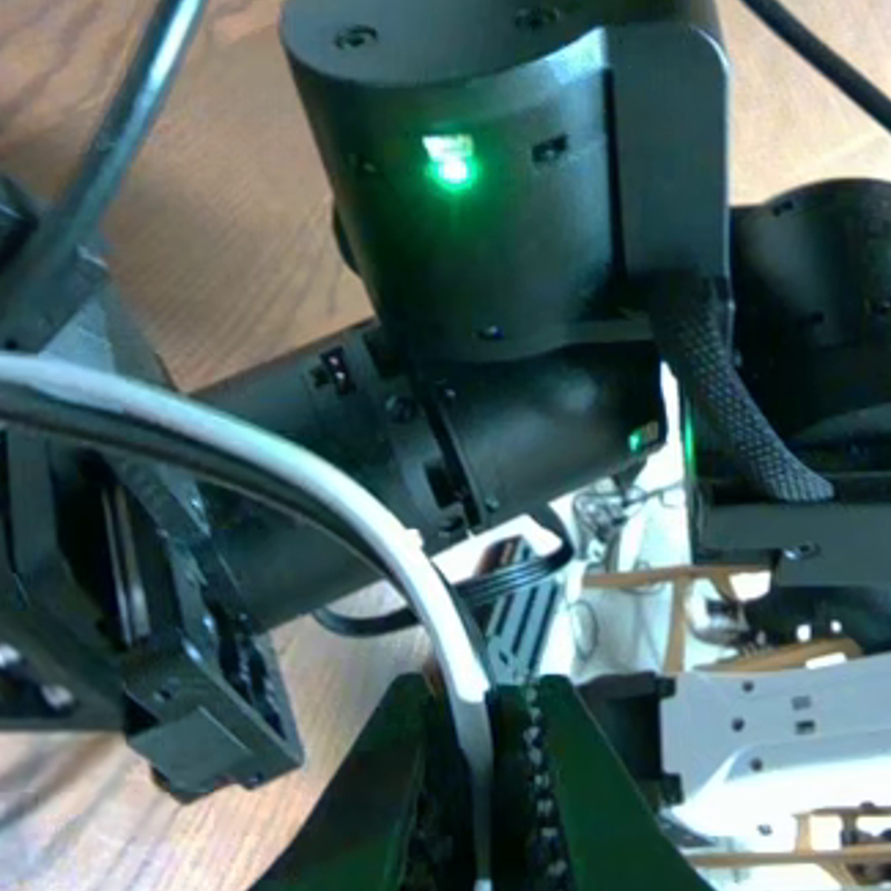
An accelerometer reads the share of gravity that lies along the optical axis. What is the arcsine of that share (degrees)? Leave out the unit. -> 33
